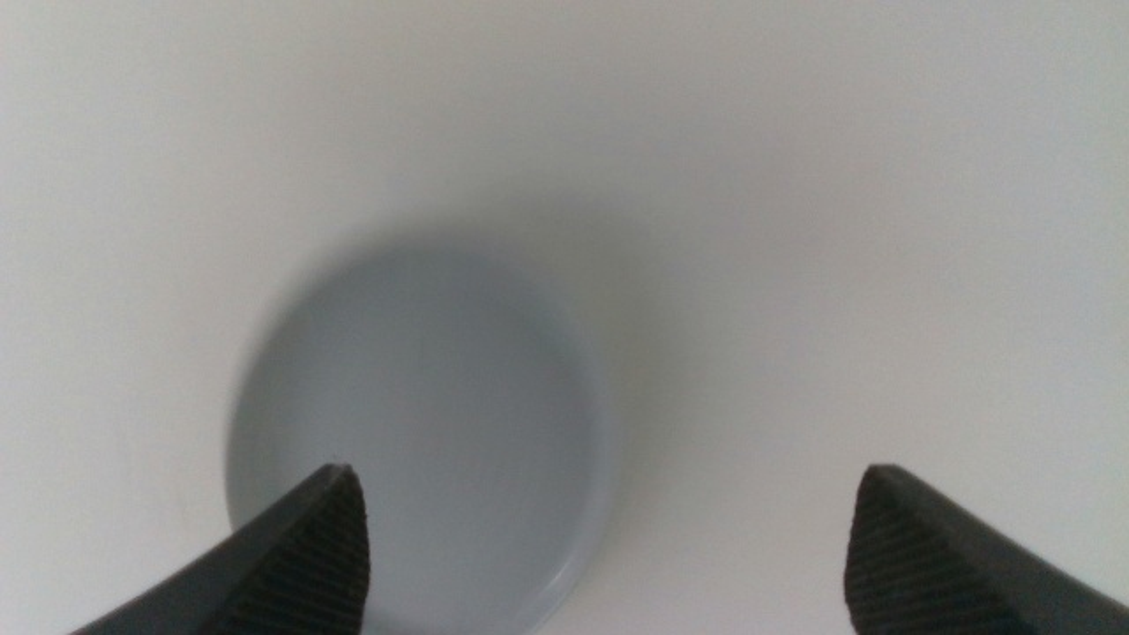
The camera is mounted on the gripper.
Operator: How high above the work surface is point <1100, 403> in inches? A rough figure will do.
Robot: 0 inches.
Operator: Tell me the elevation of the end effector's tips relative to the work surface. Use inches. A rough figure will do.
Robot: 10 inches.
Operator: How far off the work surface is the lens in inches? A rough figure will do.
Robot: 15 inches.
